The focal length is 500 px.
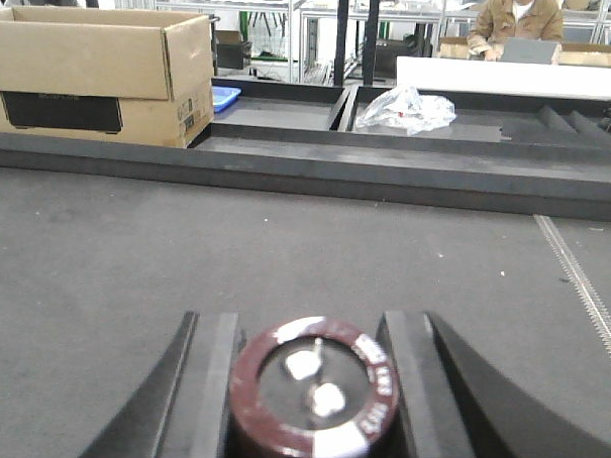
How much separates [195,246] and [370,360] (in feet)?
2.37

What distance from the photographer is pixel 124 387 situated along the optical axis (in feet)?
1.79

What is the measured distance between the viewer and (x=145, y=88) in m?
0.93

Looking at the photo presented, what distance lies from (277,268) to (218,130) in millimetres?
579

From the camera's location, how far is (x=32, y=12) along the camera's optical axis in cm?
108.2

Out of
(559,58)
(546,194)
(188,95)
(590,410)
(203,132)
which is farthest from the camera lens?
(559,58)

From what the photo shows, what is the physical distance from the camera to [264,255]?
30.34 inches

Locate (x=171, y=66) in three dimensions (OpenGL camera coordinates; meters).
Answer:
(-0.246, 0.300, -0.915)

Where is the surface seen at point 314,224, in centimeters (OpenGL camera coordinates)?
(1.6, 0.8, -85.2)

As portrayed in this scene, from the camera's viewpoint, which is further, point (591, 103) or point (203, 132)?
point (591, 103)

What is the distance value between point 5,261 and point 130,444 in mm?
791

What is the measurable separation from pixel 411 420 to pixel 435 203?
0.86 metres

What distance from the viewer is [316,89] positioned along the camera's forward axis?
5.662 ft

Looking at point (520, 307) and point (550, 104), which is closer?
point (520, 307)

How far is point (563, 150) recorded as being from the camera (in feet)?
3.54

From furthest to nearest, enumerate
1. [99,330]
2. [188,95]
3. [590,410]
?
[188,95] > [99,330] > [590,410]

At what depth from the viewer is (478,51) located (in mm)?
2803

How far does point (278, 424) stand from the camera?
8.1 cm

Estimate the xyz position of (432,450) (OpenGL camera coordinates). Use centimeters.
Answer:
(1.9, -3.3, -7.7)

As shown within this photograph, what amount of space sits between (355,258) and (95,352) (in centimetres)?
37.8

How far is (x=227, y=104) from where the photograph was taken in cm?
170.1

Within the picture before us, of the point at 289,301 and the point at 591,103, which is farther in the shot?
the point at 591,103

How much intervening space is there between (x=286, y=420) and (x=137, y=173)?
0.97 meters
